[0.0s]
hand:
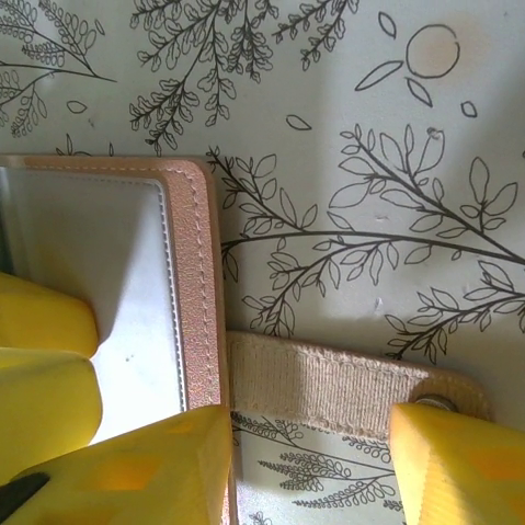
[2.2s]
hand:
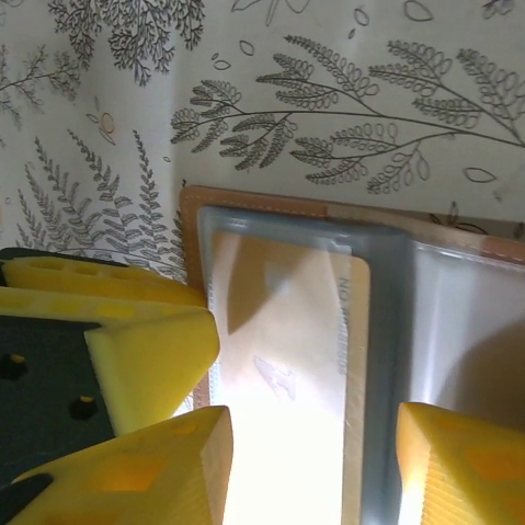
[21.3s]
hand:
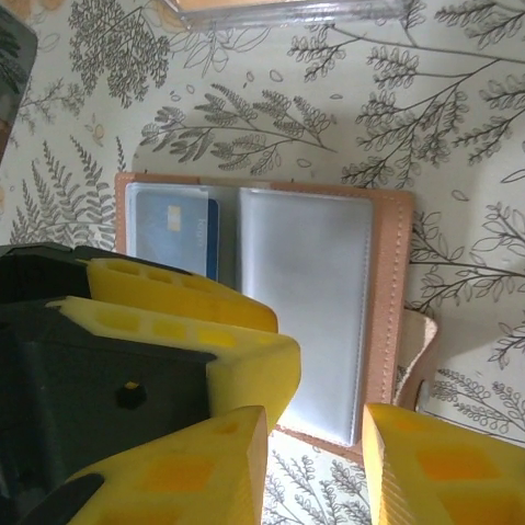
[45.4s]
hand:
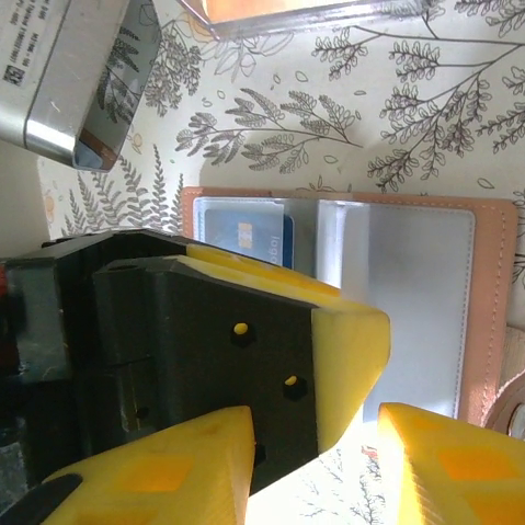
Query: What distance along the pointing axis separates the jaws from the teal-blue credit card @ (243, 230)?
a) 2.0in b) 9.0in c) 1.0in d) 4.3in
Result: d
